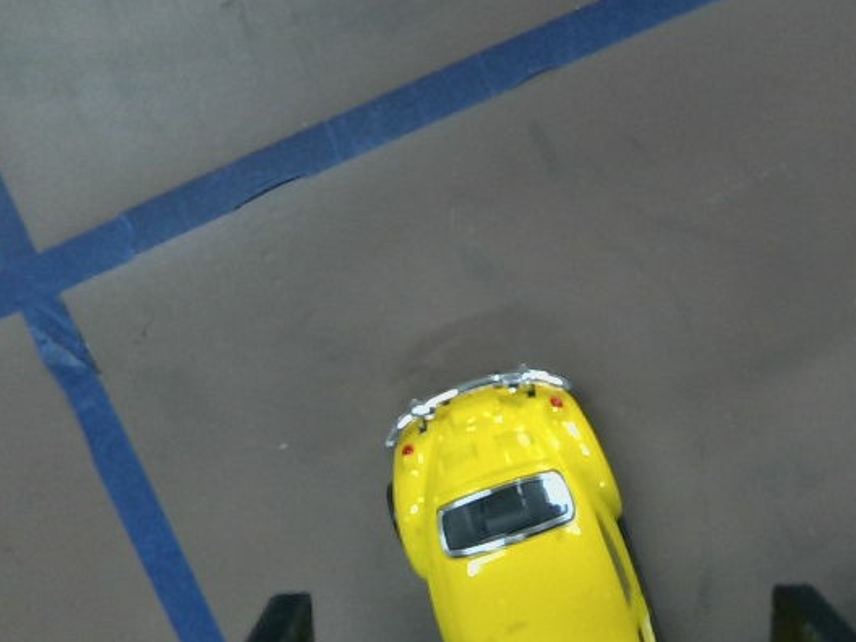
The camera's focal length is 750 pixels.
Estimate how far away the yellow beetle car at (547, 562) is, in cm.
15.3
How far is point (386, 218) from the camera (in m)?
0.171
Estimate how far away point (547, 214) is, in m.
0.171
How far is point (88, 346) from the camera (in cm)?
17.5
